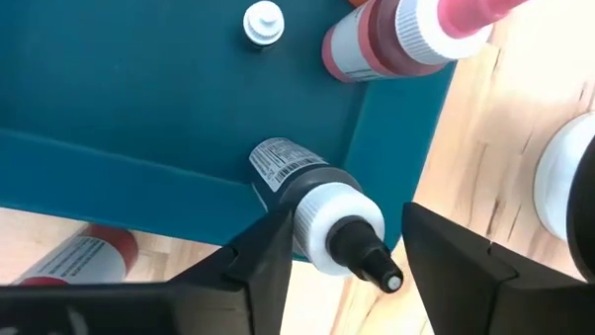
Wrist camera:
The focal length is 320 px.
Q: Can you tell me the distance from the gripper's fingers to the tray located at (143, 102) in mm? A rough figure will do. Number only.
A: 130
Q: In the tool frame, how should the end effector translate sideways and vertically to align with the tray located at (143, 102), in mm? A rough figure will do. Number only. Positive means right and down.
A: [-104, -24]
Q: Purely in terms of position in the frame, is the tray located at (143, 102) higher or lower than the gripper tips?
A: higher
